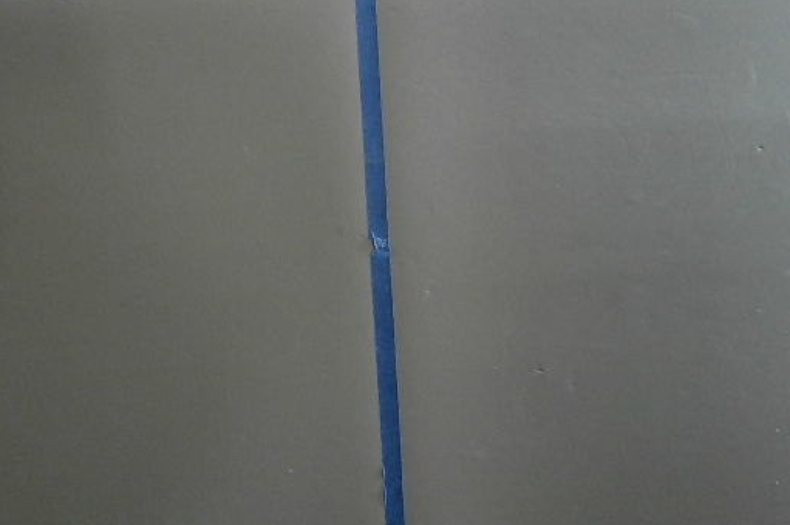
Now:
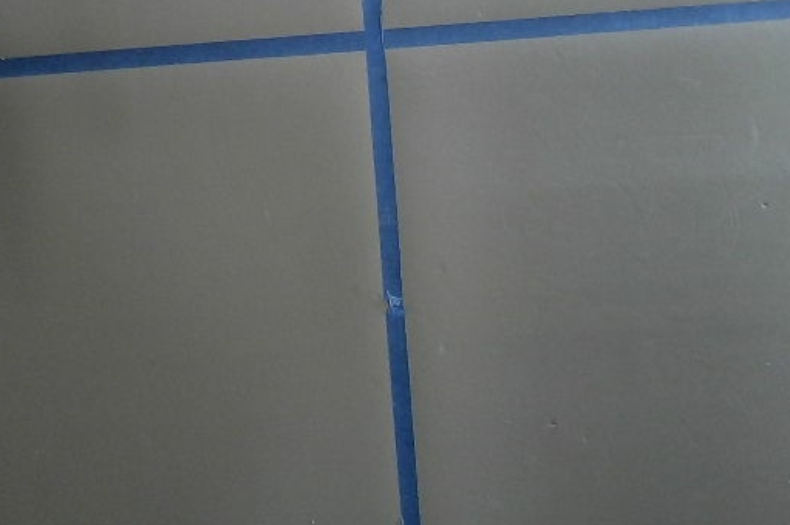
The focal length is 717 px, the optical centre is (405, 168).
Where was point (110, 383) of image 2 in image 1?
[77, 327]
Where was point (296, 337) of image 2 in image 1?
[275, 279]
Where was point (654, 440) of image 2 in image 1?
[642, 388]
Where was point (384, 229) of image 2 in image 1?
[369, 167]
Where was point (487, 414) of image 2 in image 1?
[473, 360]
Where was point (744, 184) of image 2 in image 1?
[740, 126]
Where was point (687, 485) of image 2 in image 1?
[674, 434]
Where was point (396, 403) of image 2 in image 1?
[379, 349]
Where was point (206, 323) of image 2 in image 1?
[180, 264]
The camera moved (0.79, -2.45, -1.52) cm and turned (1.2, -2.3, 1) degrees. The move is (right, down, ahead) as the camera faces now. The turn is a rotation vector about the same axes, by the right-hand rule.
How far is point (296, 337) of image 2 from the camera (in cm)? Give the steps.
In image 1: (275, 279)
Lens distortion: small
Corrected for the turn = (275, 279) rotated by (-1.2, 2.3, -1) degrees = (306, 296)
Disparity in y = 296 - 337 = -41 px
Pixels from centre = 296 - 168 = 128 px
Depth = (focal length * move down - pixels from centre * move ahead) / disparity = (717 * (-2.45) - 128 * (-1.52)) / (-41) = (-1756.65 - (-194.56)) / (-41) = -1562.09 / (-41) = 38.1 cm
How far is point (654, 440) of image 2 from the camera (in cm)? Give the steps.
In image 1: (642, 388)
Lens distortion: small
Corrected for the turn = (642, 388) rotated by (-1.2, 2.3, -1) degrees = (680, 403)
Disparity in y = 403 - 440 = -37 px
Pixels from centre = 403 - 168 = 235 px
Depth = (focal length * move down - pixels from centre * move ahead) / disparity = (717 * (-2.45) - 235 * (-1.52)) / (-37) = (-1756.65 - (-357.2)) / (-37) = -1399.45 / (-37) = 37.8 cm
